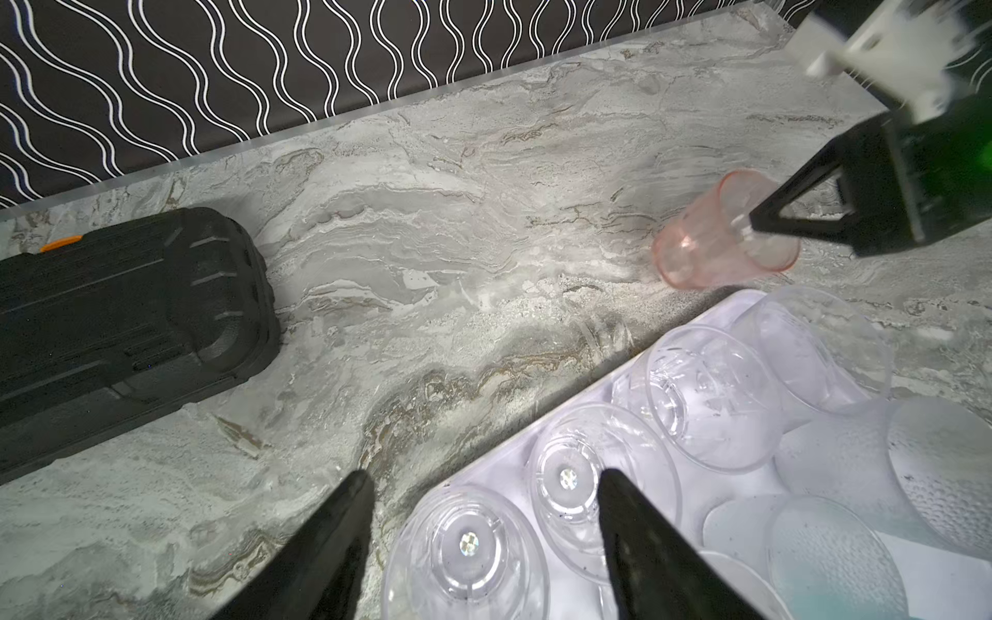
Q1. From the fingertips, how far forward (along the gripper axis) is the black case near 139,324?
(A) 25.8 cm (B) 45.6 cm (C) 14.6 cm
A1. C

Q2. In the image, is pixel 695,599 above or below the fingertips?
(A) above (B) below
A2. B

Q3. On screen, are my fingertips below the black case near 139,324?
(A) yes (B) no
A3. A

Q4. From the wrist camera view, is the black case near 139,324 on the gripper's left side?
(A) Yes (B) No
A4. A

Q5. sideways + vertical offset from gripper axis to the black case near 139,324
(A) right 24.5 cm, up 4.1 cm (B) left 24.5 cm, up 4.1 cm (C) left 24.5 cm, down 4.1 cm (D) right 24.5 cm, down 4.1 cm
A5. C

